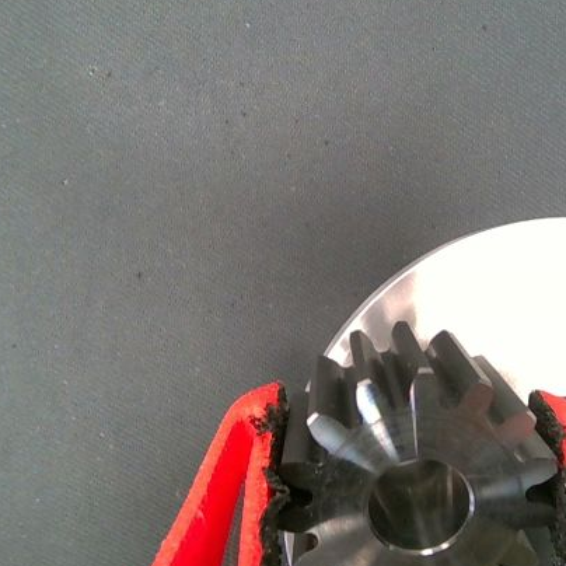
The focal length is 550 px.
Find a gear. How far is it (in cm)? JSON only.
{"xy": [416, 457], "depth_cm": 7.7}
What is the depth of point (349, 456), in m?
0.078
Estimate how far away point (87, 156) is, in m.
0.128
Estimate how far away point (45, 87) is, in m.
0.126
